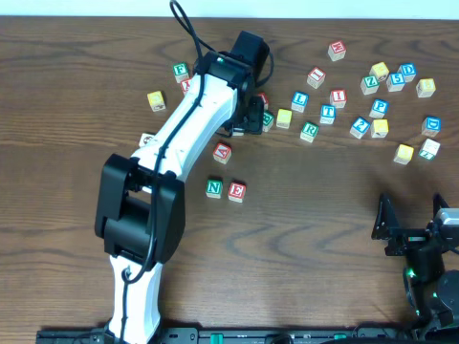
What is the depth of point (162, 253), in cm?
51.2
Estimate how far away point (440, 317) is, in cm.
62.9
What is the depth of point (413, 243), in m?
0.687
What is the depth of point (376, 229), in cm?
73.8
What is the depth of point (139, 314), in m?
0.613
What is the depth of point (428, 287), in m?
0.632
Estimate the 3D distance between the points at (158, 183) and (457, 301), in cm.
42.7
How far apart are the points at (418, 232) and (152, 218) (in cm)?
42.7
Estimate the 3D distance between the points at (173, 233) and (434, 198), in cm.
48.4
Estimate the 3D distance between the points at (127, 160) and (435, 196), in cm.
54.0
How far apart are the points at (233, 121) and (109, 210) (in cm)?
31.9
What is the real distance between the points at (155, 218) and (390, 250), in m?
0.413
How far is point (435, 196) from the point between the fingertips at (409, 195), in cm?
4.8
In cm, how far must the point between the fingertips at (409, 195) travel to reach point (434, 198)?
4.8
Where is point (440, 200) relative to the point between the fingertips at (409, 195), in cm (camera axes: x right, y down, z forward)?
5.0, 0.8, -0.8
